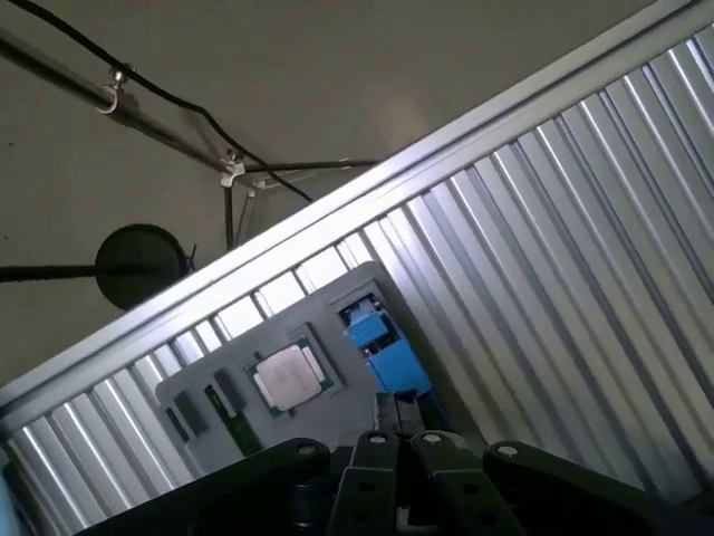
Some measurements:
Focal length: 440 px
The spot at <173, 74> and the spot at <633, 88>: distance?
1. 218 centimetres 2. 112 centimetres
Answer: 2.
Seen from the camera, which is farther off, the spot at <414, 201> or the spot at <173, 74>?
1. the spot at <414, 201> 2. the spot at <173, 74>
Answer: 2.
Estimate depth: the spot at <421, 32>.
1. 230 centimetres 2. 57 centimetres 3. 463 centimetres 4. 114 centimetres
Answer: 4.
